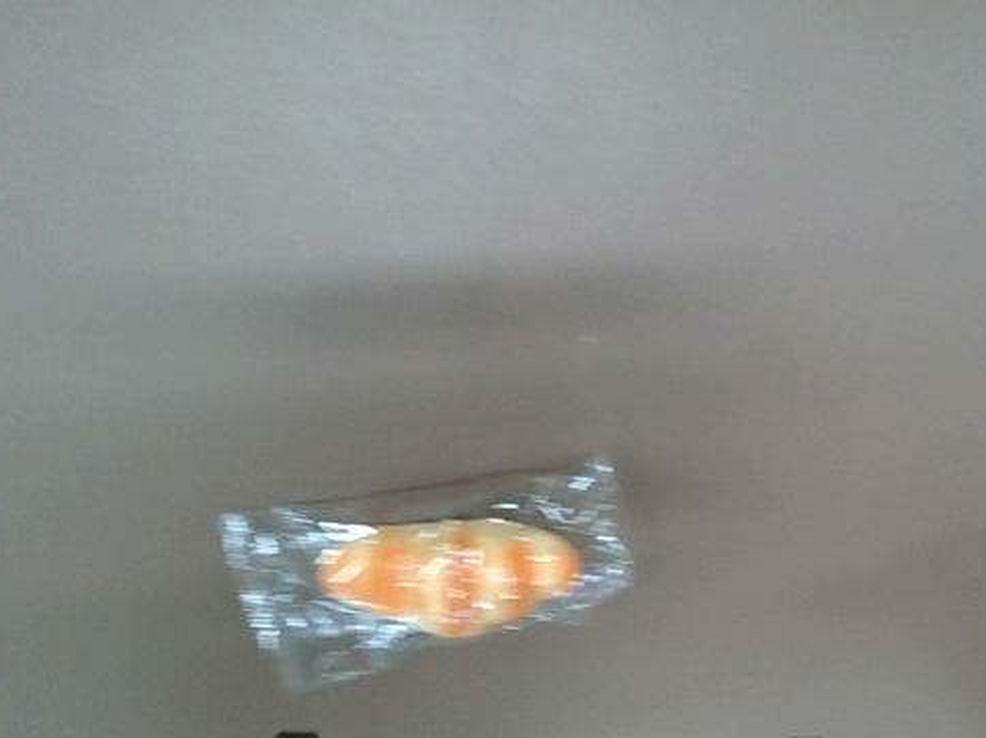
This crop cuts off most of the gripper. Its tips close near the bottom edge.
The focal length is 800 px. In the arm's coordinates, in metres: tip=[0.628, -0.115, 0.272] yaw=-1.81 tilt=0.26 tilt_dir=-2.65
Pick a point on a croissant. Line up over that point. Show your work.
Croissant: pixel (452, 577)
Going straight down, the gripper lands at: (484, 369)
Error right in the picture ≈ -0.026 m
Error up in the picture ≈ -0.103 m
Picture right, in the arm's axes = (cos(yaw), sin(yaw)) = (cos(-1.81), sin(-1.81)) = (-0.237, -0.972)
Picture up, in the arm's axes = (-sin(yaw), cos(yaw)) = (0.972, -0.237)
Move = error right · picture right + error up · picture up = -0.026 · (-0.237, -0.972) + (-0.103) · (0.972, -0.237) = (-0.094, 0.050) m
Target = tip + move = (0.628, -0.115) + (-0.094, 0.050) = (0.534, -0.065) m
Distance to move = √((-0.094)² + 0.050²) = 0.106 m
Lined up already (within 0.02 m)? 0.106 ≥ 0.02, so no
